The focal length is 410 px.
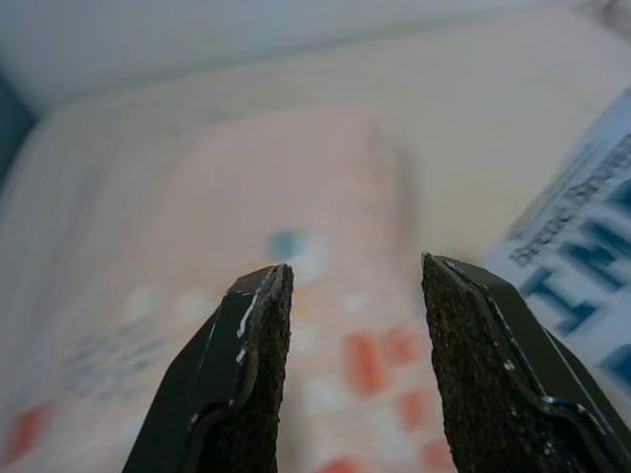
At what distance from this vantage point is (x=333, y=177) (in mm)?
379

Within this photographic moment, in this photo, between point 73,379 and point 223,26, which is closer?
point 73,379

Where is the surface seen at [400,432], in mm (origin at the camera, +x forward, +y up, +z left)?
(245, -117, -51)

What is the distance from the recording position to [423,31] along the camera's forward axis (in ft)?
2.792

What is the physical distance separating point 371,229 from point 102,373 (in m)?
0.223

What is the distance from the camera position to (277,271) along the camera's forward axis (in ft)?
0.335

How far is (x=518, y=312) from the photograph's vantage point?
7.2cm

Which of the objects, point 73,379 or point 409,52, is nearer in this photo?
point 73,379

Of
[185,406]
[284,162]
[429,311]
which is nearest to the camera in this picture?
[185,406]

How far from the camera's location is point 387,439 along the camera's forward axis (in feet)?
0.782

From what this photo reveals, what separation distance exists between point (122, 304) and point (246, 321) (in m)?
0.250

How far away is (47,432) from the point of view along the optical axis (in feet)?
0.828

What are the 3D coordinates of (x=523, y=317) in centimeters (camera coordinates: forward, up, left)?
(7.1, -1.4, -3.6)

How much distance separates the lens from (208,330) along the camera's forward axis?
7.4 cm

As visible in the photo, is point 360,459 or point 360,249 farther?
point 360,249

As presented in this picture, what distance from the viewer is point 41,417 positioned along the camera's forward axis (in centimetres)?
26.1

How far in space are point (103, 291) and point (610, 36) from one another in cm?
97.2

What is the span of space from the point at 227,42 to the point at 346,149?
22.66 inches

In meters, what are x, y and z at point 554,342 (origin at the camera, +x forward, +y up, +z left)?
(0.067, -0.017, -0.040)

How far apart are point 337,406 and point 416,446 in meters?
0.055

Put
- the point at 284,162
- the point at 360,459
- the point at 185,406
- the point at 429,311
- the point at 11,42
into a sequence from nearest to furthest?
the point at 185,406 < the point at 429,311 < the point at 360,459 < the point at 284,162 < the point at 11,42

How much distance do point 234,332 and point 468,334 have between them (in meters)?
0.044

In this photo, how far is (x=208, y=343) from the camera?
72 mm
